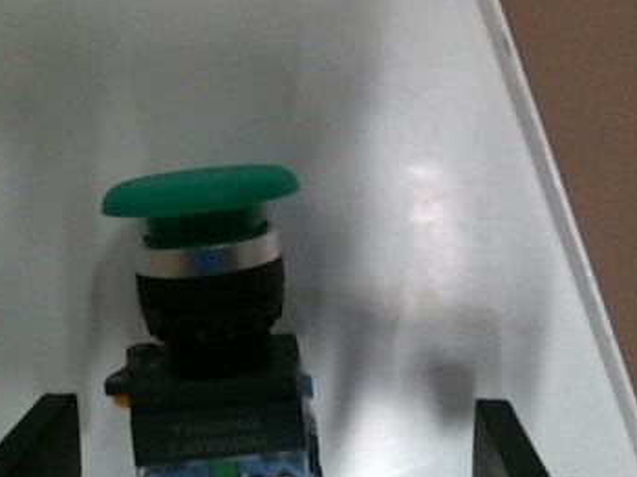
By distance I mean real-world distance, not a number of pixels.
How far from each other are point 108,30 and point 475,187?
3.83 inches

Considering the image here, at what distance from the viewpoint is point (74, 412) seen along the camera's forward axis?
153 mm

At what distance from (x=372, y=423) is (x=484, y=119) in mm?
80

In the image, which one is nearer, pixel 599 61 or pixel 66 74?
pixel 66 74

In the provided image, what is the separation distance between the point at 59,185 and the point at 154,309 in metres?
0.05

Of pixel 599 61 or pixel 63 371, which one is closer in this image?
pixel 63 371

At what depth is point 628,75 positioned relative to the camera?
23.0cm

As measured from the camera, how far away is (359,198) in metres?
0.17

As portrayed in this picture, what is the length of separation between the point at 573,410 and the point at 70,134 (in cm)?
14.1

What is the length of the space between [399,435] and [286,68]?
0.10m

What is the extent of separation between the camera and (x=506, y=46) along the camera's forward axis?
22.4 centimetres

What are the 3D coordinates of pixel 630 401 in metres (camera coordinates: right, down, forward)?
(0.103, 0.053, 0.239)

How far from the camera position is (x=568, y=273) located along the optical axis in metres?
0.18

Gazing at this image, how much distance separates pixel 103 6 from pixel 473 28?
9.1 centimetres

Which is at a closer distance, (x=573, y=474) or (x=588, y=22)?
(x=573, y=474)

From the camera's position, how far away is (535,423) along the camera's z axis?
18.0 centimetres

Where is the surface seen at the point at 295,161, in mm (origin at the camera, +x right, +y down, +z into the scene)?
(-6, -19, 173)

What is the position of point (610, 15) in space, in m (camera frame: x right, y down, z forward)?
(0.097, -0.074, 0.227)

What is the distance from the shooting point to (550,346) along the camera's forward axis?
0.587 ft

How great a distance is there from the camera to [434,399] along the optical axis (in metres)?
0.18

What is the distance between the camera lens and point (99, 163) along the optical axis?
17.2cm
